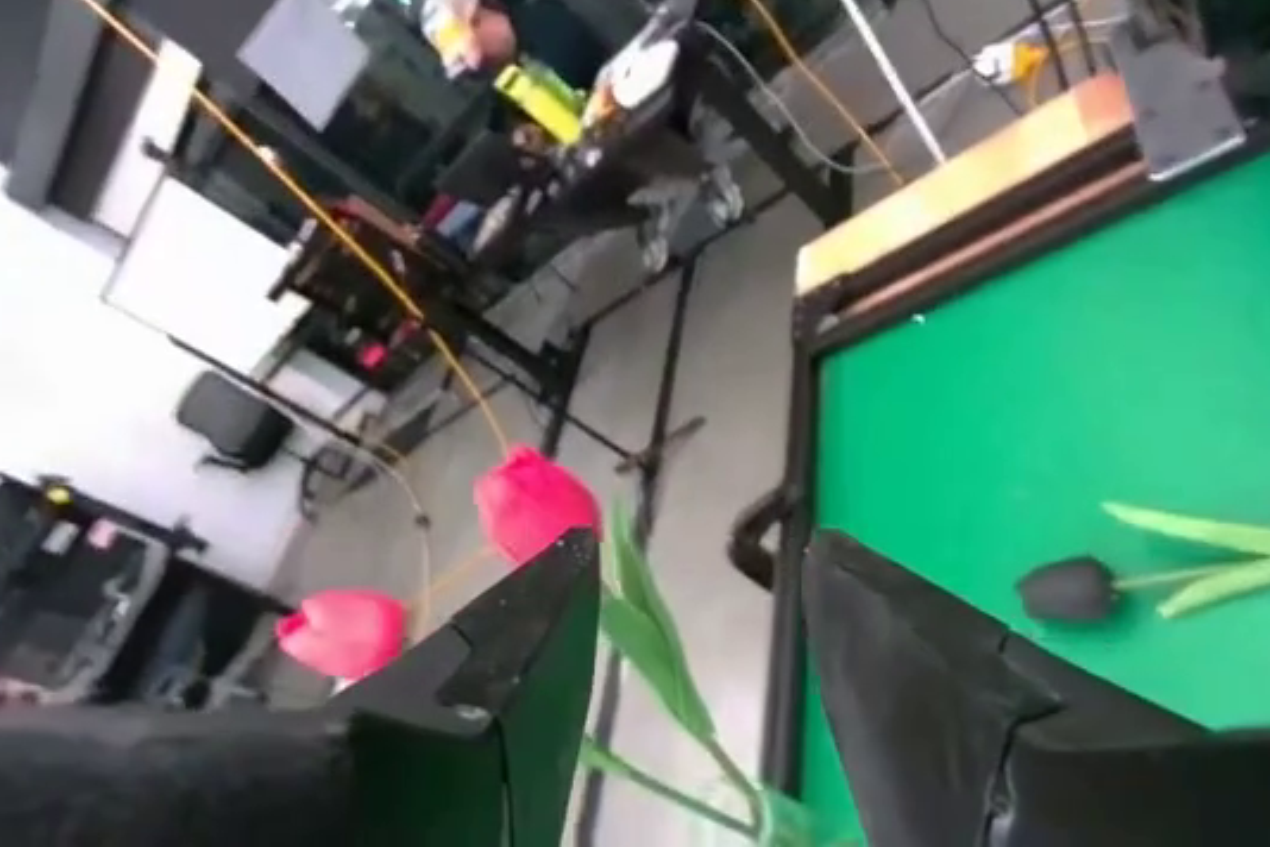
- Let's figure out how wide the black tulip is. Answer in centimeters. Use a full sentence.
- The width across the black tulip works out to 3.2cm.
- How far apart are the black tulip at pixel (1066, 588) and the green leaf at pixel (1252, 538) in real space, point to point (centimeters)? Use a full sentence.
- distance from the black tulip at pixel (1066, 588) to the green leaf at pixel (1252, 538) is roughly 8.5cm
